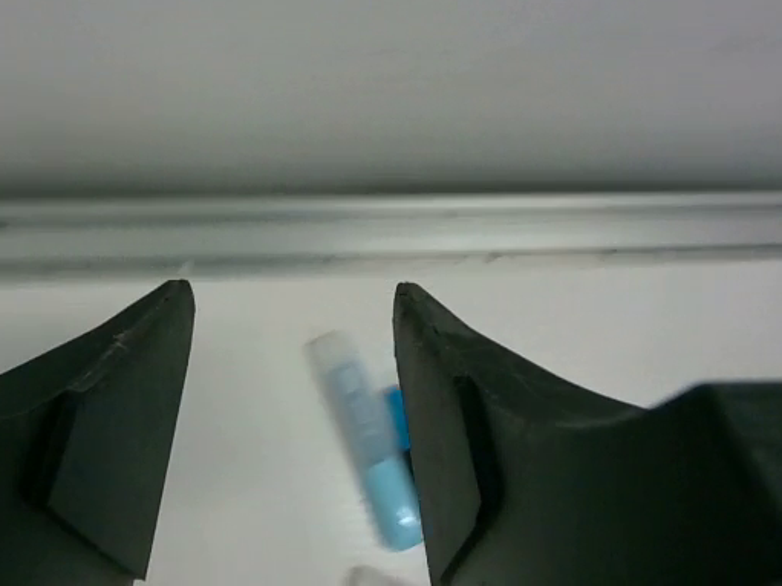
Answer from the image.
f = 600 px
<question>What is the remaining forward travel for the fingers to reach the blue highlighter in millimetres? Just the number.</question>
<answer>55</answer>
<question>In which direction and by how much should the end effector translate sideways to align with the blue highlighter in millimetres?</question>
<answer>right 32</answer>
